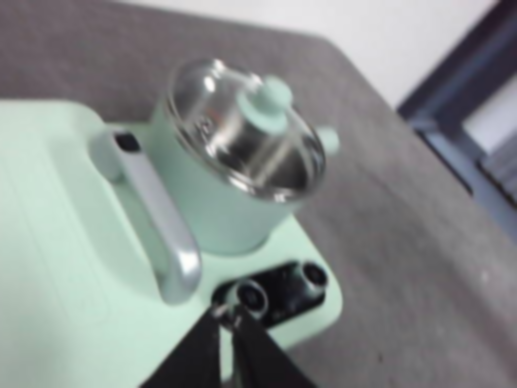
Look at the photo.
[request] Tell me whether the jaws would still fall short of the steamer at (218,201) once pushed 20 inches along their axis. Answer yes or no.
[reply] no
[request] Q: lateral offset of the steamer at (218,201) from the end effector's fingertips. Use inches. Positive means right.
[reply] -0.3
